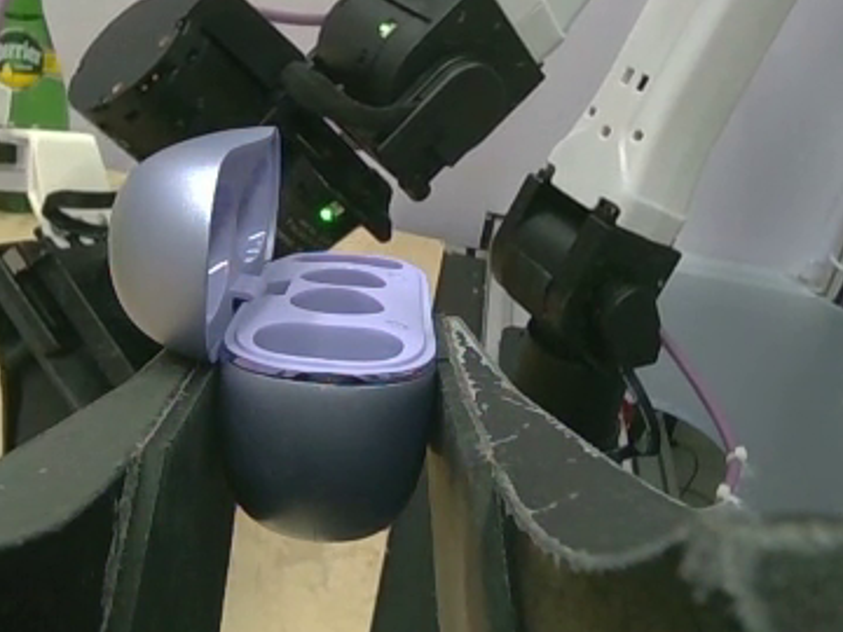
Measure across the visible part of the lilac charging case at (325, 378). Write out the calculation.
True size: about 5.3 cm
Edges: (186, 144), (401, 506)
Apparent size = sqrt((401 - 186)^2 + (506 - 144)^2) = 421 px
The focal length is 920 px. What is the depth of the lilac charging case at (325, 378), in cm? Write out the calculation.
Depth = focal length * true size / apparent size = 920 * 5.3 / 421 = 11.6 cm
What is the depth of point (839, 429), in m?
0.582
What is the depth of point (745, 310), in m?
0.718
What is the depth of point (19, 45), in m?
0.644
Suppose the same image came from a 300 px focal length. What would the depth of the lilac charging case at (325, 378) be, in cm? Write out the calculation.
Depth = focal length * true size / apparent size = 300 * 5.3 / 421 = 3.8 cm
